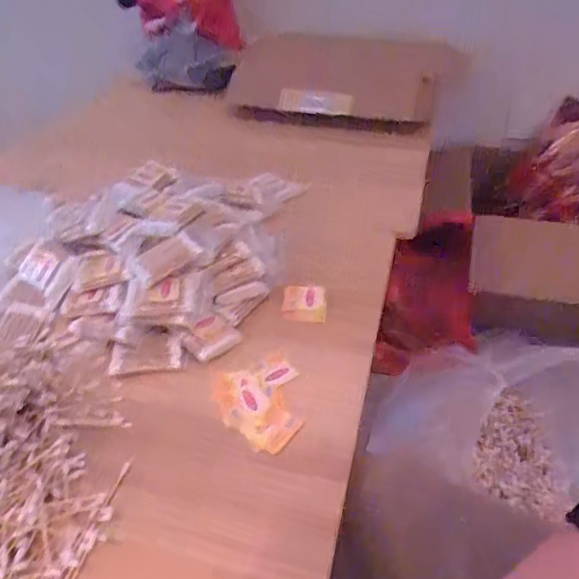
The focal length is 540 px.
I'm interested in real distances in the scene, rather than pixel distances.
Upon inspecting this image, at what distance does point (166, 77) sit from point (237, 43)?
320 mm

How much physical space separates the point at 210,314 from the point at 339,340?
147 mm

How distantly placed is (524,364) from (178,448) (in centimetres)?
61.3

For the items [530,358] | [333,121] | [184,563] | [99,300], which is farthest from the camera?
[333,121]

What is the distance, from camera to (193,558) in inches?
16.51

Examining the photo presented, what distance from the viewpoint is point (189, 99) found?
1.288 m

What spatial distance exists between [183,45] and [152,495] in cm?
99.8

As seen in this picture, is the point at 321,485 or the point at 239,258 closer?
the point at 321,485

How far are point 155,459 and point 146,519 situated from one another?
57mm

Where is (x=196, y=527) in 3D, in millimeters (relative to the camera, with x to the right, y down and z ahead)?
(-77, 195, 439)

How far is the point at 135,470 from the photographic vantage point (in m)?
0.479

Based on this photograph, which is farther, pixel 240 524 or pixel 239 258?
pixel 239 258

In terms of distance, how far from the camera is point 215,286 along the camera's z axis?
605 millimetres

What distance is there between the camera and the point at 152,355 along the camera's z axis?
56.3cm

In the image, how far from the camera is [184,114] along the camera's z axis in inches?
52.75

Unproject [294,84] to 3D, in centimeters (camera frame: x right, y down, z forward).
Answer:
(1.0, -38.1, 99.4)

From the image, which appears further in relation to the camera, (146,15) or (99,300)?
(146,15)

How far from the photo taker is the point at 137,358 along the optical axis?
1.842ft

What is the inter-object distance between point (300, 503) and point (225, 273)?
0.270 metres

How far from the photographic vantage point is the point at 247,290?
620mm

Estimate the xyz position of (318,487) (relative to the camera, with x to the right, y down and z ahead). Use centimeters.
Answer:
(2.5, 16.9, 45.8)

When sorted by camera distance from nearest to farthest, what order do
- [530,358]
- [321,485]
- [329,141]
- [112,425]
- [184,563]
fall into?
[184,563] < [321,485] < [112,425] < [530,358] < [329,141]

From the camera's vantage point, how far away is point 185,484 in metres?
0.471
